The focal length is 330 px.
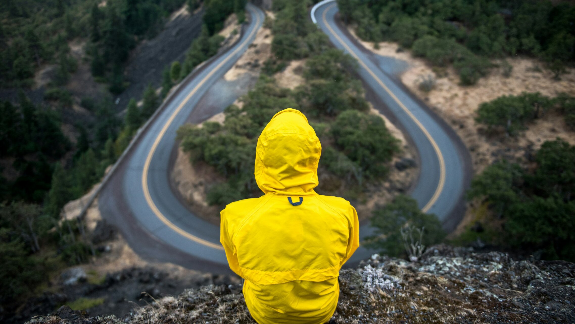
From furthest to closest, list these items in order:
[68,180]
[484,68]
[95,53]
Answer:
[95,53] > [68,180] > [484,68]

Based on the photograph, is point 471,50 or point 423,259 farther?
point 471,50

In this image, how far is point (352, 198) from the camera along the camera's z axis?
1816cm

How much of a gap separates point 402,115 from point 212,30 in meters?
30.4

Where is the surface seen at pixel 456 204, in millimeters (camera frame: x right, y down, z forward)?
(9168, 2297, 17984)

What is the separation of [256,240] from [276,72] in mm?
26839

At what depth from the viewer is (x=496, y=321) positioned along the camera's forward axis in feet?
13.0

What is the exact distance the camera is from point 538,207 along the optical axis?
13.6 m

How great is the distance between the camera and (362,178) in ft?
63.3

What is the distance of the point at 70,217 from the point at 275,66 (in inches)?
744

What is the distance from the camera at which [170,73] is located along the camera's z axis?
113 feet

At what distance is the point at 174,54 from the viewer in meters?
49.8

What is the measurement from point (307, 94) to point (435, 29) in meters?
18.3

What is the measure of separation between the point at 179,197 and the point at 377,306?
1623 cm

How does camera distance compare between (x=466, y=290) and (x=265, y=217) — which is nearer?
(x=265, y=217)

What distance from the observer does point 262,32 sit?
34.2m

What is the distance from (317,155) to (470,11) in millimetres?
37183

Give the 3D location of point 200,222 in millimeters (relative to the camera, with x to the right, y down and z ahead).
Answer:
(-4592, 3188, 17531)

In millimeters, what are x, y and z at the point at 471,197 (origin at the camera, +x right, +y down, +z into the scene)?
(9119, 1774, 16438)

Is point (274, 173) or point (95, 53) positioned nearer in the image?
point (274, 173)

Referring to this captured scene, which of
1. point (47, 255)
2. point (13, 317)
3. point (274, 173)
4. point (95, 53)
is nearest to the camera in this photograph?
point (274, 173)

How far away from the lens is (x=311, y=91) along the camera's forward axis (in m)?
23.0

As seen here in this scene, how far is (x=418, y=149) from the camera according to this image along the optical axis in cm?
2150
